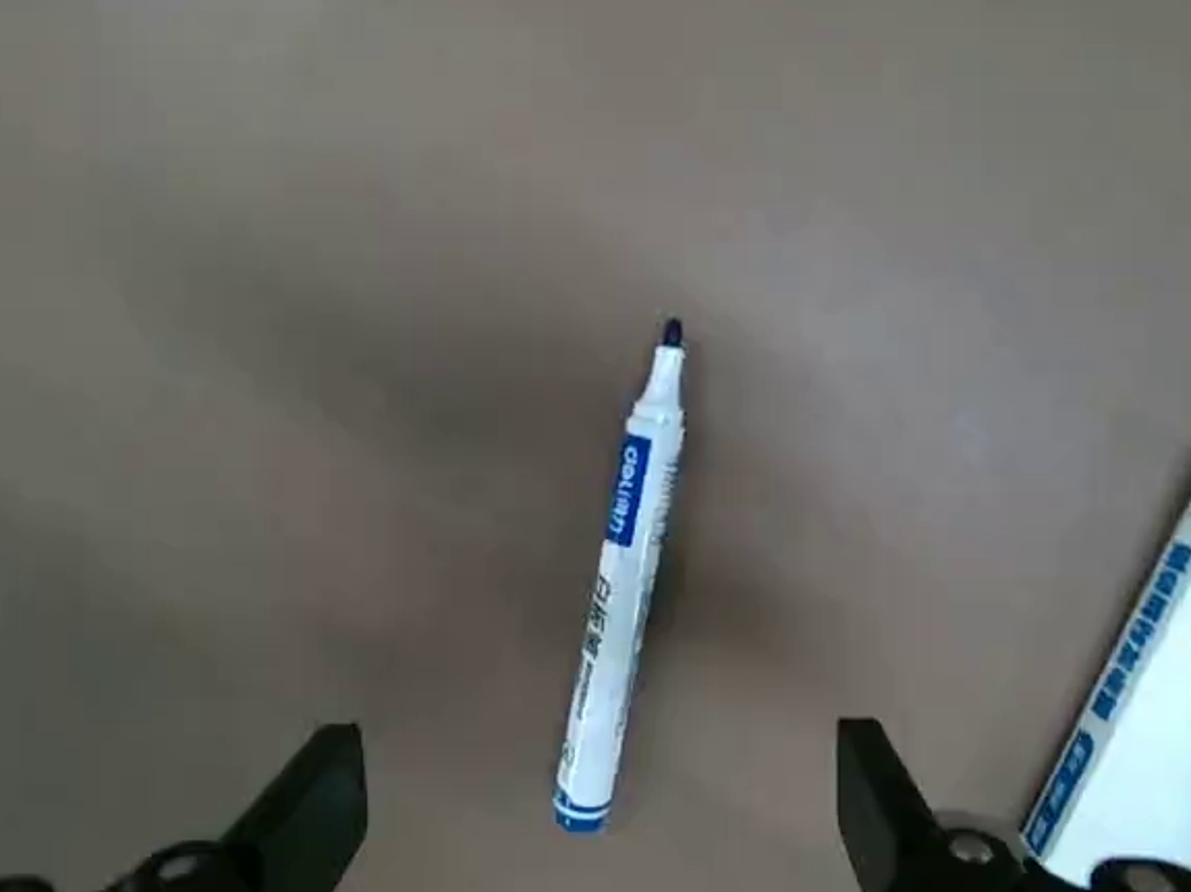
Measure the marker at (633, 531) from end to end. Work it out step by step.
True size ≈ 13.7 cm
Opposite edges: (574, 831), (676, 321)
Size in pixels = √((676 − 574)² + (831 − 321)²) = 520 px
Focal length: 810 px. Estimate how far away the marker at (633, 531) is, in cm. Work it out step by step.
Depth = focal length × true size ÷ size in pixels = 810 × 13.7 ÷ 520 = 21.3 cm
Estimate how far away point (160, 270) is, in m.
0.217
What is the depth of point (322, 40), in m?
0.208
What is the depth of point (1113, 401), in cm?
20.1
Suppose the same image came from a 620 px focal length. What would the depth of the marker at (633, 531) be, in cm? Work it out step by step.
Depth = focal length × true size ÷ size in pixels = 620 × 13.7 ÷ 520 = 16.3 cm
